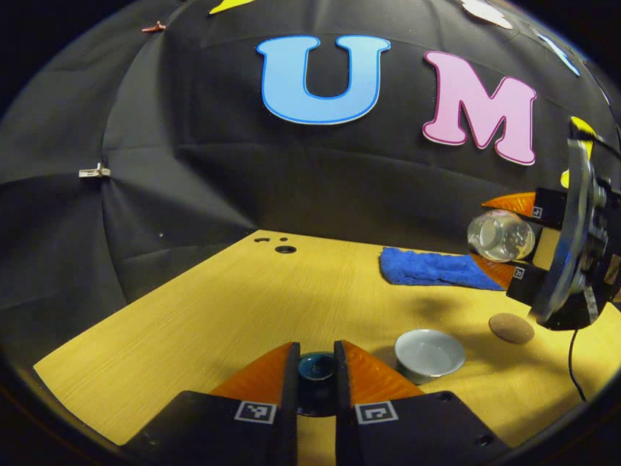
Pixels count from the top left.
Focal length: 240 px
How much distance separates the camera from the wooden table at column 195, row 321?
Roughly 10.9 inches
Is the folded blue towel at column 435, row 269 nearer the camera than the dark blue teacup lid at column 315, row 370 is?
No
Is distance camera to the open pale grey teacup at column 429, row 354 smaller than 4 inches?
No
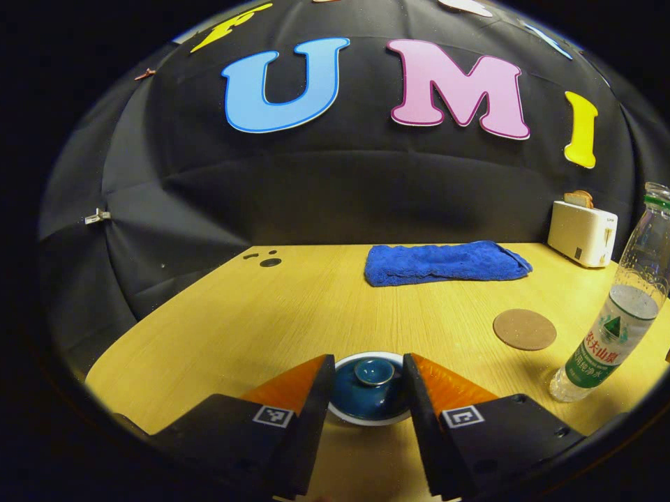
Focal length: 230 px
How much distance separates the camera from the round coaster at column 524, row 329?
Roughly 7.2 inches
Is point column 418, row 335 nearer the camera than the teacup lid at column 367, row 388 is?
No
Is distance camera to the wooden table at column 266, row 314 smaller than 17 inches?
Yes
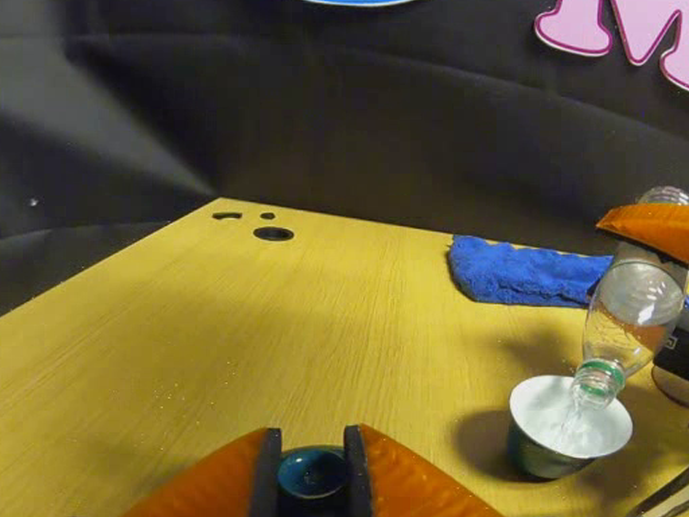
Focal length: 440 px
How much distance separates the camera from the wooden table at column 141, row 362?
Roughly 10.8 inches
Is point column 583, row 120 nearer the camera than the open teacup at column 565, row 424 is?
No
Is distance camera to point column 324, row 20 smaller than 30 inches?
Yes
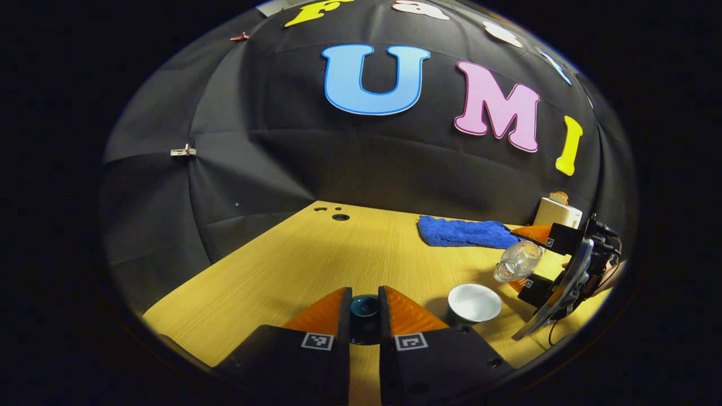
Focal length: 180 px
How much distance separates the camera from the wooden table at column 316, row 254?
Roughly 13.6 inches
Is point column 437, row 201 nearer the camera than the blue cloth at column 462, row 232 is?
No
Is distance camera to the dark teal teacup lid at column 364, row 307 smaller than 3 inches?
No
